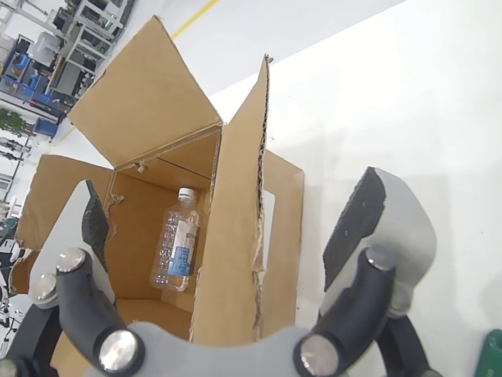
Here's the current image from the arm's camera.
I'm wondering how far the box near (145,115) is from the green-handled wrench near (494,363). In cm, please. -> 40.9
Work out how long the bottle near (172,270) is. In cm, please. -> 17.6
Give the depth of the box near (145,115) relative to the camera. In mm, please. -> 330
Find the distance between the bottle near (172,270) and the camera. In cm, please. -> 43.8
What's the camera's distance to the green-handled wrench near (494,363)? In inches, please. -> 7.2
